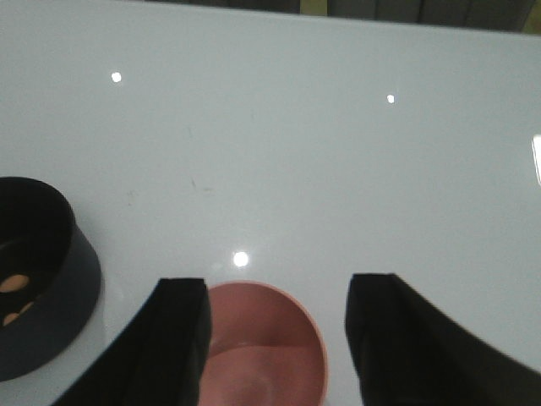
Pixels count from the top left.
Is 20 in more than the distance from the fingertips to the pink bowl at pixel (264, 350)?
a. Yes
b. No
a
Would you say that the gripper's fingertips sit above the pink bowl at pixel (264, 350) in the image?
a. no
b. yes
b
